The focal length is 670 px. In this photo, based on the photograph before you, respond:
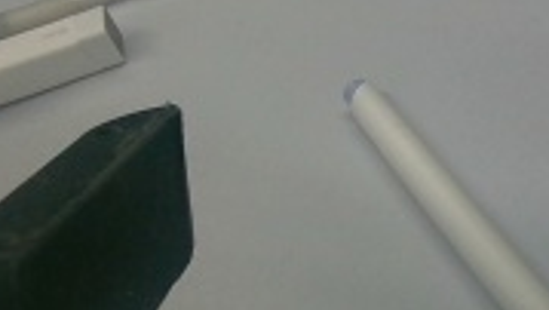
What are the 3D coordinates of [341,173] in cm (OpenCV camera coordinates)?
(2.3, 0.6, 22.3)

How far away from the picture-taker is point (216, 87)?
0.269 metres

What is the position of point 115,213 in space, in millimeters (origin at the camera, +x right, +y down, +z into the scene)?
(-17, 6, 80)

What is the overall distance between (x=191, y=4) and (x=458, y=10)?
0.402ft

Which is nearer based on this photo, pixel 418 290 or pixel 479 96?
pixel 418 290

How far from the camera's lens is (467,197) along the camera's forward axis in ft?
0.640

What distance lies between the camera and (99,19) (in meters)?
0.287

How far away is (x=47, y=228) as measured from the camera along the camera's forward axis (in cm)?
7.0

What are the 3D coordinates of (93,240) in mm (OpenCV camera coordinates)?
(-18, 9, 76)

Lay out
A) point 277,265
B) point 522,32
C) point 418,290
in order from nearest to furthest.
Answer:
point 418,290, point 277,265, point 522,32

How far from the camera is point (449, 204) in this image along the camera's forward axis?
0.195m

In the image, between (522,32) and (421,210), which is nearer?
(421,210)

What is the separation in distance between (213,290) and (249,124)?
0.064 metres

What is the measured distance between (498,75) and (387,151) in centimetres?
5.0

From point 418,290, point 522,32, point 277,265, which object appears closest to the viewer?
point 418,290

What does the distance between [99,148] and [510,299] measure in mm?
127

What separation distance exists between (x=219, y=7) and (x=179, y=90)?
4.8 centimetres

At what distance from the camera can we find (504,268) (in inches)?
6.98

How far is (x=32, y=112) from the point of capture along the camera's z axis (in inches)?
11.64

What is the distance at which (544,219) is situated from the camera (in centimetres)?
18.7

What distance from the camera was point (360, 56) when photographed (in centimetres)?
25.3
